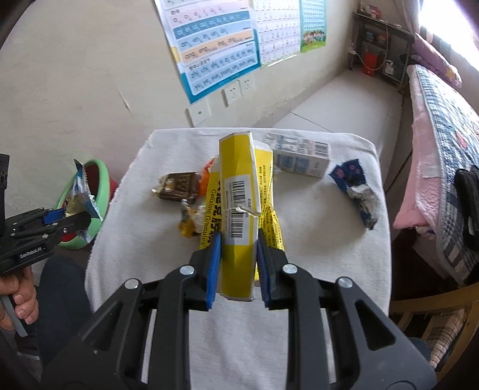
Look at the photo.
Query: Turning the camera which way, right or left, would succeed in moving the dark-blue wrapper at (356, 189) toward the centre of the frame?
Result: right
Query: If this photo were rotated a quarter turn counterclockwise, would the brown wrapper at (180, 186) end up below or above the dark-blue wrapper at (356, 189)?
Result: below
